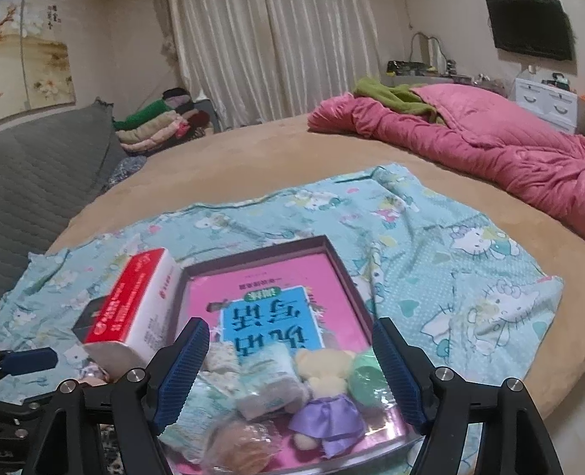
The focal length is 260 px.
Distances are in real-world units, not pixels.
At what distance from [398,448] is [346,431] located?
43 mm

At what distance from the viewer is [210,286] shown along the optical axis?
36.2 cm

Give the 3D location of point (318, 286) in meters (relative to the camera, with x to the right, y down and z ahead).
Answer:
(0.034, 0.063, 0.337)

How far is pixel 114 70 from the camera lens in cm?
184.1

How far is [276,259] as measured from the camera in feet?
1.273

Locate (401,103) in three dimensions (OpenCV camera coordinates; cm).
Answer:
(41.5, -51.6, 85.1)

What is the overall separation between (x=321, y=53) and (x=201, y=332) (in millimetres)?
3103

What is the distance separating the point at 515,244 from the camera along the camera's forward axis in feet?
1.008

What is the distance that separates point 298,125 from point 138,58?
215.3 cm

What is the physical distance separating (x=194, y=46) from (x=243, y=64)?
57.2 cm

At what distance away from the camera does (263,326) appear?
294 millimetres

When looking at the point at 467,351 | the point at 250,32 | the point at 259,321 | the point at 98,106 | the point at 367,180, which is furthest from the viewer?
the point at 250,32

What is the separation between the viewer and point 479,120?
1.979 ft

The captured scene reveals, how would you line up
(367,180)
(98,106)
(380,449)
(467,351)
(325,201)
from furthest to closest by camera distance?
(98,106) > (367,180) > (325,201) > (467,351) > (380,449)

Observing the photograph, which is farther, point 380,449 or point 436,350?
point 436,350

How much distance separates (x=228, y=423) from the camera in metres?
0.167

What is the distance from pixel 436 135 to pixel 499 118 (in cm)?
24.9

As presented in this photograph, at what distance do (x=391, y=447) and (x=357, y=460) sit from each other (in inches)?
1.11

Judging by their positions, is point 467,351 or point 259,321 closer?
point 467,351

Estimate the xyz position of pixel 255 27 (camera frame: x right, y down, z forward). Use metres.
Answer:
(-0.388, -2.199, 2.077)

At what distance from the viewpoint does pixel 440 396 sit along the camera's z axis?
0.060m

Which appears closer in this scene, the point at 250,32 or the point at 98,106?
the point at 98,106

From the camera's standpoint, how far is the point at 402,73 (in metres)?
2.465
